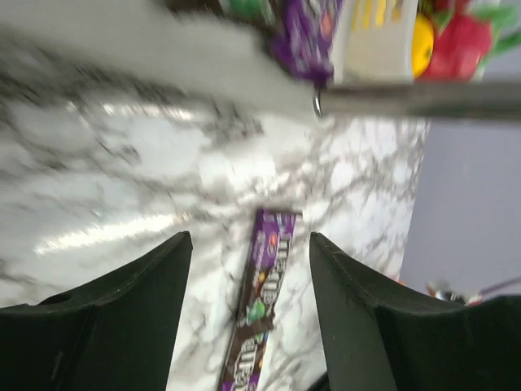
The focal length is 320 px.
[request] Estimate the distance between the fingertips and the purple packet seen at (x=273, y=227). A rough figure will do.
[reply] roughly 16 cm
